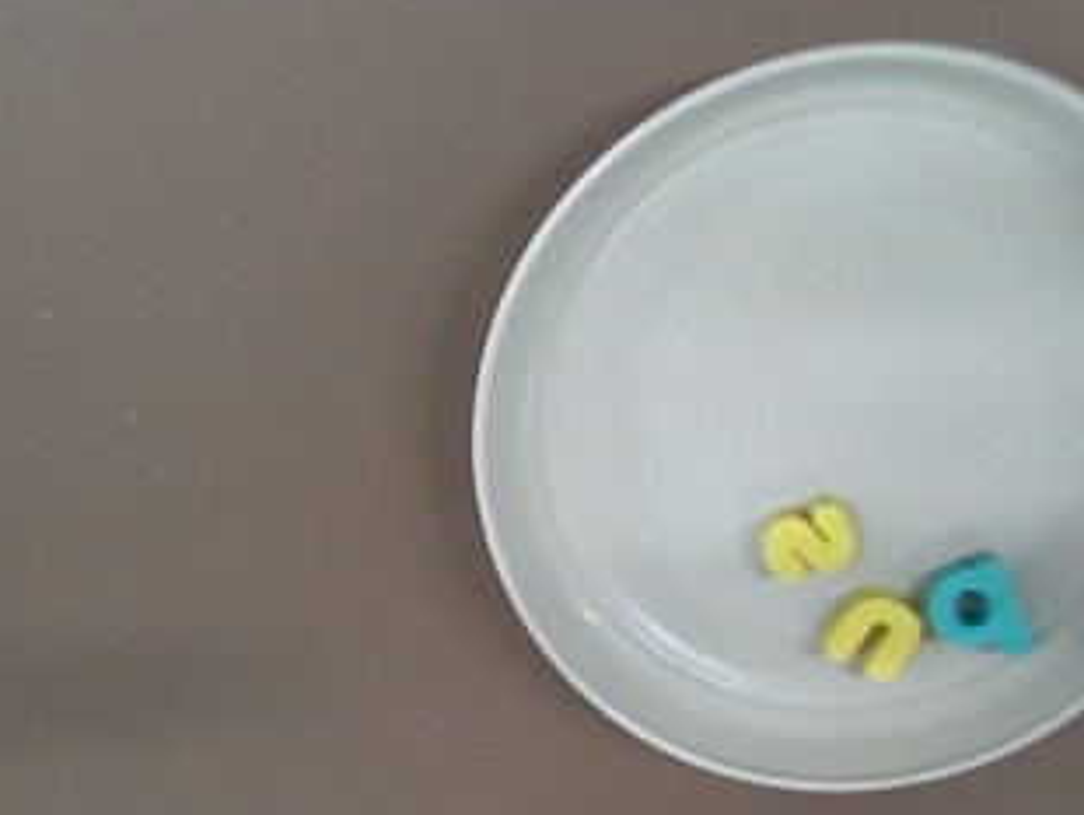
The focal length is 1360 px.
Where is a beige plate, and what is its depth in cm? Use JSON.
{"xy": [732, 218], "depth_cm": 33.5}
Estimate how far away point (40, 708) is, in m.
0.396
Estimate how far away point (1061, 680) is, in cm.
38.5
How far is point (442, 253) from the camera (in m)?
0.345
